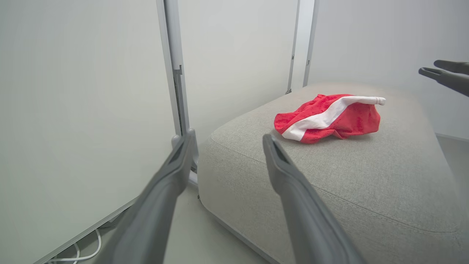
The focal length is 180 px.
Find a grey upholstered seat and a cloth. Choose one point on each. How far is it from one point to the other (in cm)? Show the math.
Grey upholstered seat: at (378, 175), depth: about 30.6 cm
Cloth: at (341, 116), depth: about 39.1 cm
Gap in the image plane: about 11.0 cm
Depth gap = 39.1 - 30.6 = 8.5 cm
Distance = sqrt(gap in the image plane^2 + depth gap^2) = sqrt(11.0^2 + 8.5^2) = 13.9 cm
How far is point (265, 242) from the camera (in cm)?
40.5
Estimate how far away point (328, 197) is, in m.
0.30
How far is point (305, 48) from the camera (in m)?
1.32
